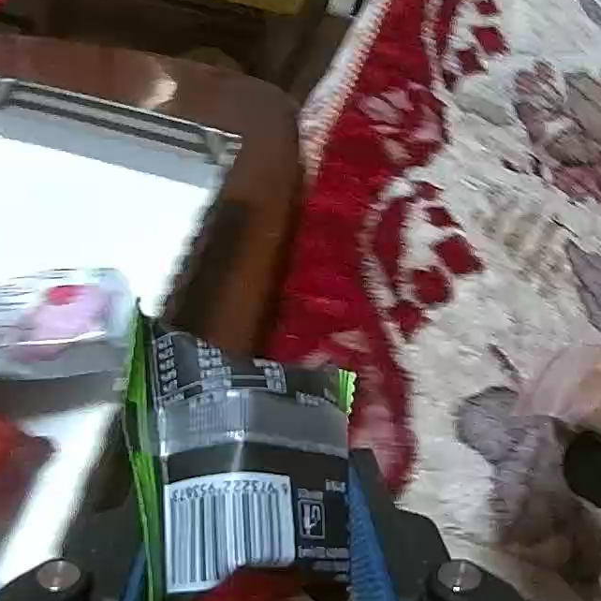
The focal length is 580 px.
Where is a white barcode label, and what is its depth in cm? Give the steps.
Pixel: (229, 520)
Opposite edges: (165, 535), (292, 526)
Size in the image = sqrt((292 - 165)^2 + (535 - 526)^2) = 127 px
True size: about 2.2 cm
Distance = focal length * true size / size in the image = 580 * 2.2 / 127 = 10.0 cm
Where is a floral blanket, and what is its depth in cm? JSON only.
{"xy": [495, 123], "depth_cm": 42.0}
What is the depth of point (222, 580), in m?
0.086
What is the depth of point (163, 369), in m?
0.107
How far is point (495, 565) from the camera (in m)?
0.210
